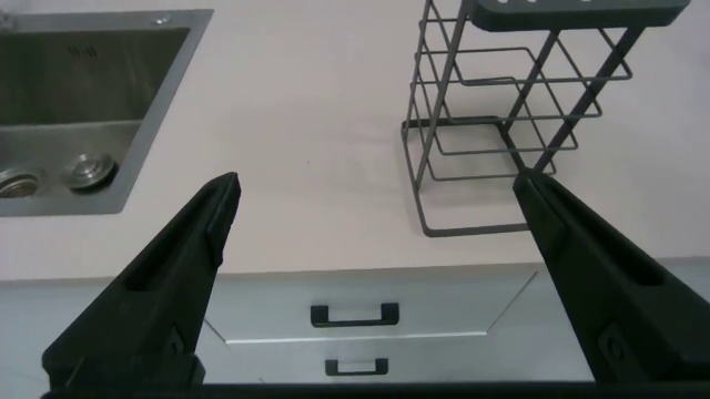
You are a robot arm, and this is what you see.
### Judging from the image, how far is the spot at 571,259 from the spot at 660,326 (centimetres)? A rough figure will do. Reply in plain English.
The actual distance between the spot at 571,259 and the spot at 660,326 is close to 3 centimeters.

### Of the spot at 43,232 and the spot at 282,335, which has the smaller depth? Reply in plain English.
Between the spot at 43,232 and the spot at 282,335, the one more in the foreground is the spot at 43,232.

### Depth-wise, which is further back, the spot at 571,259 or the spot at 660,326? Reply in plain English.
Ranking the spot at 571,259 and the spot at 660,326 by depth, the farther comes out as the spot at 571,259.

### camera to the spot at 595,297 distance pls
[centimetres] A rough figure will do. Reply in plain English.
Seen from the camera, the spot at 595,297 lies at a depth of 9 centimeters.

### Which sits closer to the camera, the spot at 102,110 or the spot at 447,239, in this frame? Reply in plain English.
In the comparison between the spot at 102,110 and the spot at 447,239, the closer to the camera is the spot at 447,239.

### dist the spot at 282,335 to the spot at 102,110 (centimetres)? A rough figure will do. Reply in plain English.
The Euclidean distance from the spot at 282,335 to the spot at 102,110 measures 60 centimeters.

